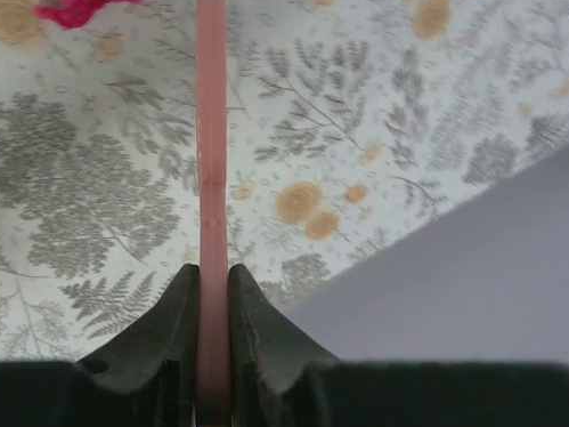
Q1. Between the point at x=153, y=258 and the point at x=204, y=292, which is further from where the shot was taken?
A1. The more distant is the point at x=153, y=258.

Q2. Depth-wise, the point at x=423, y=341 or the point at x=144, y=178: which comes first?
A2. The point at x=144, y=178, it seems.

Q3. From where this photo was taken, how far away is the point at x=479, y=240 in cm?
A3. It's about 53.7 cm away.

Q4. How far from the camera would you say the point at x=105, y=209 is in cm?
A4. I'd say 31.9 cm.

